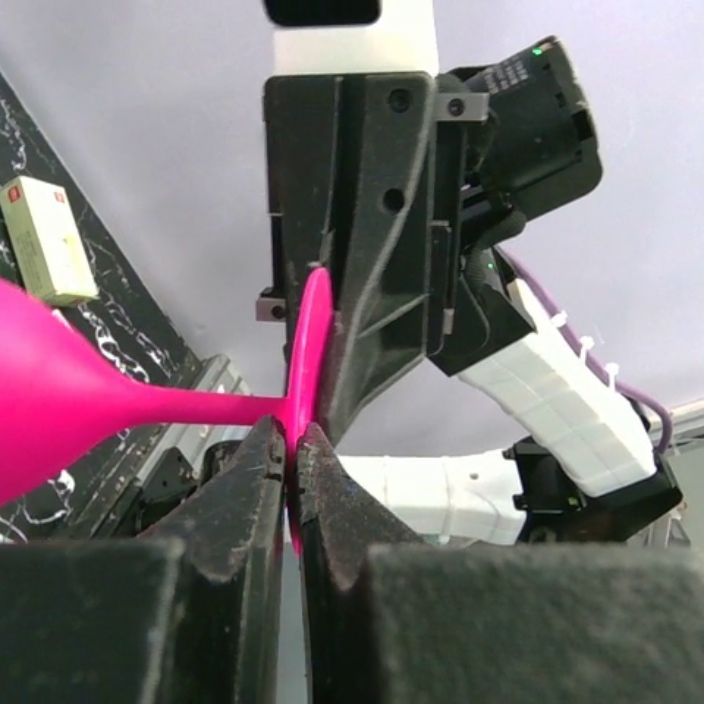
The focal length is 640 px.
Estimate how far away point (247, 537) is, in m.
0.080
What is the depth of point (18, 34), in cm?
65.5
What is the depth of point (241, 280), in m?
0.756
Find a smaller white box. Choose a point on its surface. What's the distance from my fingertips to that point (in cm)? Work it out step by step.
Where the fingertips would meet: pixel (289, 433), depth: about 14.9 cm
Smaller white box: pixel (53, 264), depth: about 55.1 cm
Ahead = object depth - fingertip depth = 55.1 - 14.9 = 40.2 cm
Right of the fingertips: about -21.2 cm
Down from the fingertips: about -9.9 cm
Distance = sqrt(ahead^2 + right^2 + down^2) = sqrt(40.2^2 + (-21.2)^2 + (-9.9)^2) = 46.5 cm
